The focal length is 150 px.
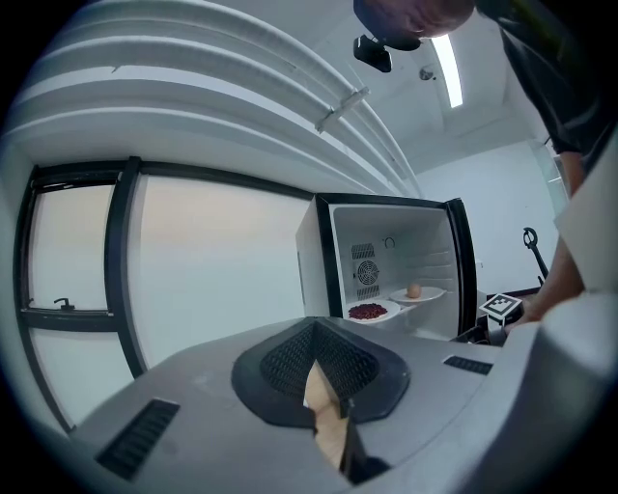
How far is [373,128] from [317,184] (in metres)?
0.64

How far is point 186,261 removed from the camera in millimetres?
673

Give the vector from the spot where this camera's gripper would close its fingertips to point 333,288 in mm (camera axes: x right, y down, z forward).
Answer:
(28, 15, 120)

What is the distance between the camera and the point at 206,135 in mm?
543

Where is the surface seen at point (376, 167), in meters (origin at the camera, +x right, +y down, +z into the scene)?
(0.669, -0.819, 1.326)

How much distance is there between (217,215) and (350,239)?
2.702 feet

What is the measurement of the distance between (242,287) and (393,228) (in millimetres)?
869

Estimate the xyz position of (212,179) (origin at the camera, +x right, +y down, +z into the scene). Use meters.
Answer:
(-0.654, -0.445, 0.816)

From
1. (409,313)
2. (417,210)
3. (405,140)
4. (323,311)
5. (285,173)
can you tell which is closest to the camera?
(323,311)

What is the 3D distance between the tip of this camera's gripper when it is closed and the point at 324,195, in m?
0.20

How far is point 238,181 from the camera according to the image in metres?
0.91

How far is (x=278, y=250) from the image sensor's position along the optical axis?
1.06 m

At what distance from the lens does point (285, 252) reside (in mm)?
1096

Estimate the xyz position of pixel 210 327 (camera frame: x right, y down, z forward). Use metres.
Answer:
(-0.575, 0.467, 0.678)

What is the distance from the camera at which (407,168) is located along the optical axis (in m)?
1.35

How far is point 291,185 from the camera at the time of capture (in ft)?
3.89

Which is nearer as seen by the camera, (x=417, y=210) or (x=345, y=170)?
(x=417, y=210)

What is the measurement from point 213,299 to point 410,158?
3.58 metres

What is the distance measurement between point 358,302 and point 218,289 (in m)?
0.77

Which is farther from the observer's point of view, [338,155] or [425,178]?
[425,178]

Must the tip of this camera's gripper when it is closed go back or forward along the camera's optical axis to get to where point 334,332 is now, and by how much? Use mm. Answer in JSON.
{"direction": "back", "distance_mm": 24}

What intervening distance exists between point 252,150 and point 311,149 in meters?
0.50

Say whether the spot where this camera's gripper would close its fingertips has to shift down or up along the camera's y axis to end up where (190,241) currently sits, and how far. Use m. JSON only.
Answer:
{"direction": "up", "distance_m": 0.082}

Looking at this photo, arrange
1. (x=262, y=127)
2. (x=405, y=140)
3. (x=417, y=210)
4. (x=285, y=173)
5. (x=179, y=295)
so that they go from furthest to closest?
1. (x=405, y=140)
2. (x=285, y=173)
3. (x=262, y=127)
4. (x=179, y=295)
5. (x=417, y=210)

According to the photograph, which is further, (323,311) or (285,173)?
(285,173)

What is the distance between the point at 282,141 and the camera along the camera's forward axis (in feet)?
2.86

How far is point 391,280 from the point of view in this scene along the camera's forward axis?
0.49 m
